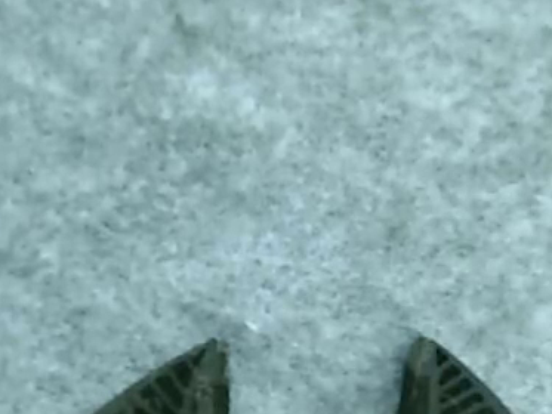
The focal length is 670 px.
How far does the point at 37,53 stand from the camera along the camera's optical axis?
111mm

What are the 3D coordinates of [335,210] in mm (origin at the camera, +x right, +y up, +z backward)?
(10, -1, -117)

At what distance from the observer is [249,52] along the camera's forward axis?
0.375 feet

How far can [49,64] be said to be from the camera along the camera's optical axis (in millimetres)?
111

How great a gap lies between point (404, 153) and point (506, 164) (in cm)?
1.9

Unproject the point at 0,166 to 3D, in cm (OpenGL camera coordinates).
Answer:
(-4.6, 0.7, -11.1)

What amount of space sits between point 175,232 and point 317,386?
0.123 ft

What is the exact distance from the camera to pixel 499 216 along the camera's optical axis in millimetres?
120

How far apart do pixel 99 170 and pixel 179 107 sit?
1.7cm

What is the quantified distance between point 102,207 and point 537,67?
0.262 feet

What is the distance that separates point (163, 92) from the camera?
0.371ft

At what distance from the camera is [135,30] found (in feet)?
0.37

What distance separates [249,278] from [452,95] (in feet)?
0.16

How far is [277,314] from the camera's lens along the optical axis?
0.12 metres

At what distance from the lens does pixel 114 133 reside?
0.370 ft

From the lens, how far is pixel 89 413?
0.12 meters

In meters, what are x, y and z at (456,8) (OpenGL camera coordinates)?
(0.031, 0.034, -0.117)

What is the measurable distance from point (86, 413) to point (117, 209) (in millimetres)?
36
